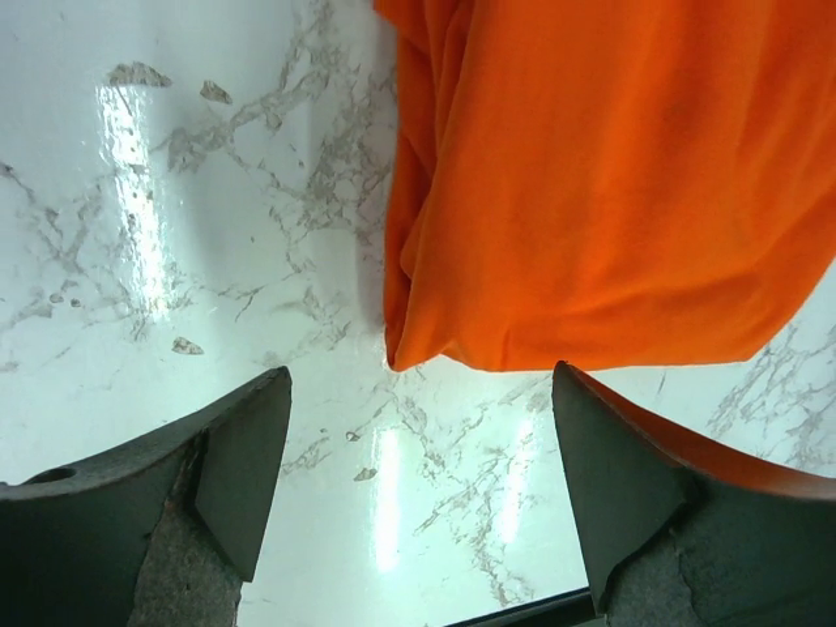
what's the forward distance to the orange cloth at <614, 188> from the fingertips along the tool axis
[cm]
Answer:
Approximately 6.6 cm.
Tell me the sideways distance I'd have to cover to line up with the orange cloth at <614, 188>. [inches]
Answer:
Right 2.7 in.
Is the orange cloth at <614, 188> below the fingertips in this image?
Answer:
No.
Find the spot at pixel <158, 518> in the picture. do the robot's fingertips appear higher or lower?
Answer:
Higher.
